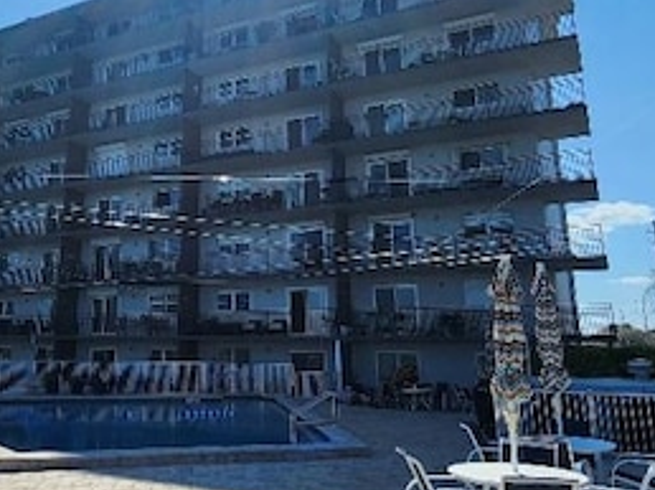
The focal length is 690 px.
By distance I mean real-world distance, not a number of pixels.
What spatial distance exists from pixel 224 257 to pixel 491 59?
11896 millimetres

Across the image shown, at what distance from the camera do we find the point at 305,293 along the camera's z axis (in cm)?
2599

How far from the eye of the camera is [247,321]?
25.9 m

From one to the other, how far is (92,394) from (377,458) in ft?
52.7

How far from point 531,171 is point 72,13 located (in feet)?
74.1

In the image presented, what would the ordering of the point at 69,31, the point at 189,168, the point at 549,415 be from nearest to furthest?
the point at 549,415 < the point at 189,168 < the point at 69,31

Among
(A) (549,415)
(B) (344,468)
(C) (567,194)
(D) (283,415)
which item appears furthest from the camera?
(C) (567,194)

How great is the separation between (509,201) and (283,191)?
25.6ft

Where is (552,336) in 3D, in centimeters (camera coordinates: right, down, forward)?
(217, 89, 772)

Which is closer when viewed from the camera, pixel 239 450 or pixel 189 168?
pixel 239 450

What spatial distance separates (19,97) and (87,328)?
13353 millimetres

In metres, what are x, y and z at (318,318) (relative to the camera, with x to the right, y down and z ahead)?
(-0.56, 2.46, 24.59)

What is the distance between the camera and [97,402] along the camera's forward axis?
21.7 m

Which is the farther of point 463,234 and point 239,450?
point 463,234

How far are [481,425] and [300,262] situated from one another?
12.2 metres

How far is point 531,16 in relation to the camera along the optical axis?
2502 centimetres

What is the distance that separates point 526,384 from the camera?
5906 millimetres

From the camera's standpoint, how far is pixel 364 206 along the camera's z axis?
81.9ft

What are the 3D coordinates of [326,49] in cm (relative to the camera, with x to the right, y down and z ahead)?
(-26, -760, 2657)

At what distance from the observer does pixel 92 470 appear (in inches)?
346

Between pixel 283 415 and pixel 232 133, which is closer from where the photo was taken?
pixel 283 415

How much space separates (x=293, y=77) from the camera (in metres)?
27.6

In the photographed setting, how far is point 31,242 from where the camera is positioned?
100 feet
